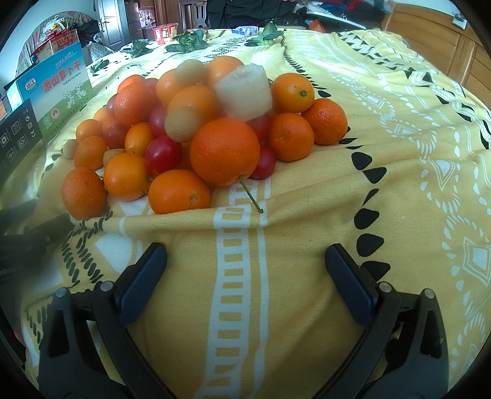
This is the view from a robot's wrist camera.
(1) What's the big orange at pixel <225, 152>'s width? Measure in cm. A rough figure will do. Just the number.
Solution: 4
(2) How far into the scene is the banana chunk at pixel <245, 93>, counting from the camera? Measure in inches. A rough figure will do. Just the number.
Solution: 4
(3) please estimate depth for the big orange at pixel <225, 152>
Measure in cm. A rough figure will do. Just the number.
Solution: 9
